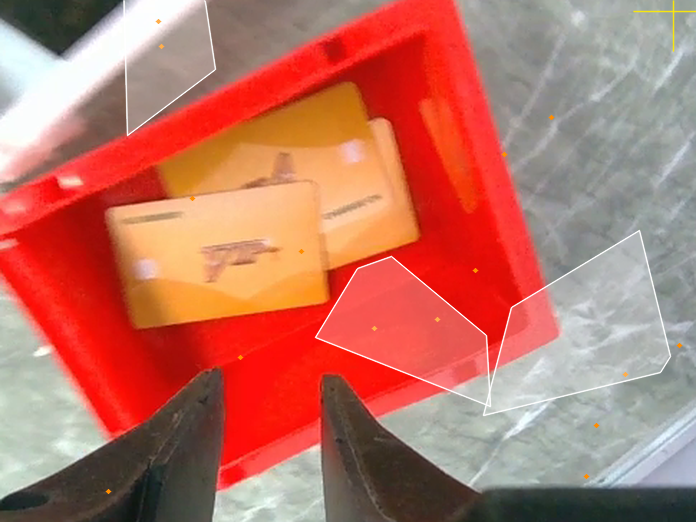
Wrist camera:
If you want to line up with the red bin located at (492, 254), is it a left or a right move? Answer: right
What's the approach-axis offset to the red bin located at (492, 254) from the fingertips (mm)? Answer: 70
